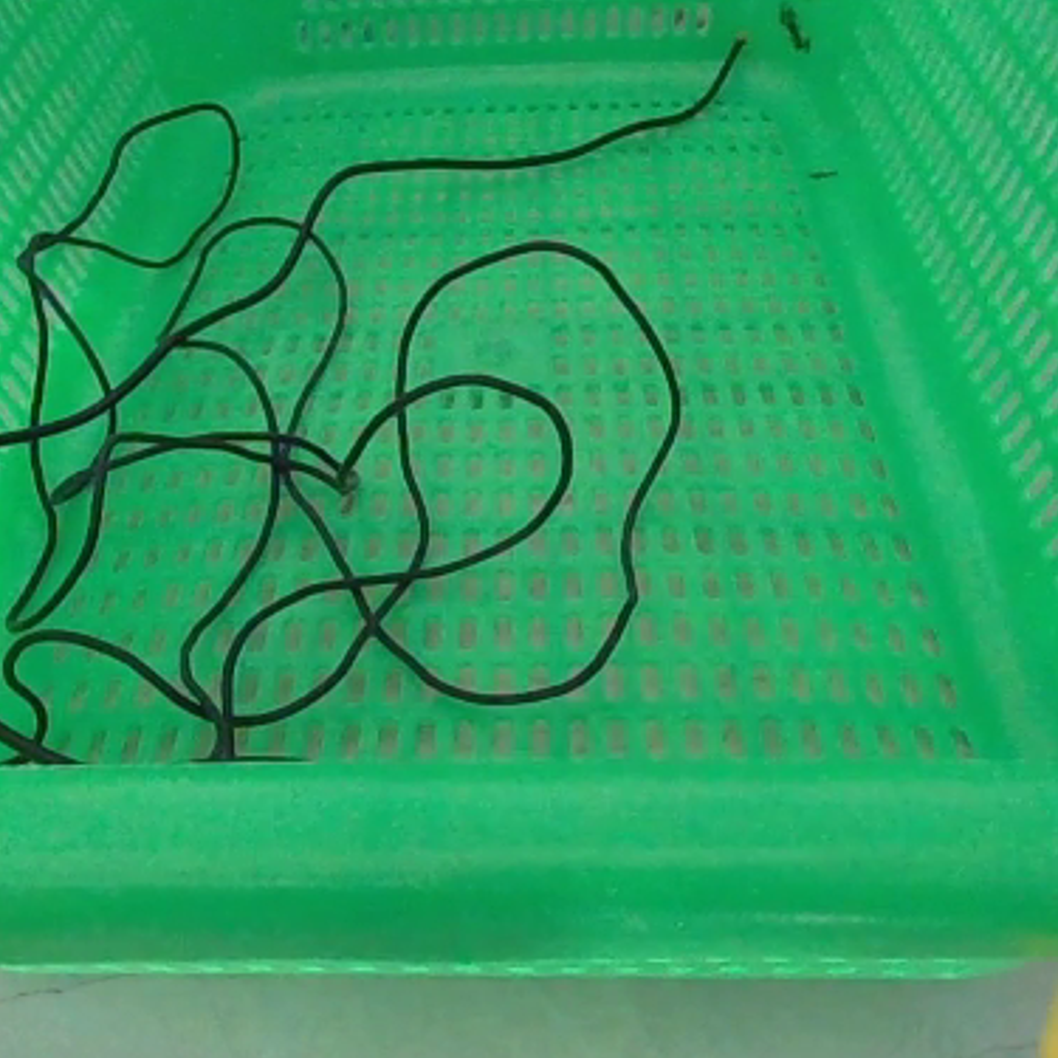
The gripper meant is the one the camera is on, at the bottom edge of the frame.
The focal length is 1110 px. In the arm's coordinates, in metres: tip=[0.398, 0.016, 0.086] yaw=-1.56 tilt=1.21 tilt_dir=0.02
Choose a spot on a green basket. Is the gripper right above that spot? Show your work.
Green basket: at (1005, 266)
Where the gripper would land: (487, 1028)
Offset right in the picture ≈ 0.108 m
Offset up in the picture ≈ 0.168 m
Picture right, in the arm's axes = (cos(yaw), sin(yaw)) = (cos(-1.56), sin(-1.56)) = (0.011, -1.000)
Picture up, in the arm's axes = (-sin(yaw), cos(yaw)) = (1.000, 0.011)
Move = offset right × picture right + offset up × picture up = 0.108 × (0.011, -1.000) + 0.168 × (1.000, 0.011) = (0.169, -0.106) m
Goal = tip + move = (0.398, 0.016) + (0.169, -0.106) = (0.567, -0.090) m
Length of the move = √(0.169² + (-0.106)²) = 0.199 m
Lined up (within 0.02 m)? 0.199 ≥ 0.02, so no
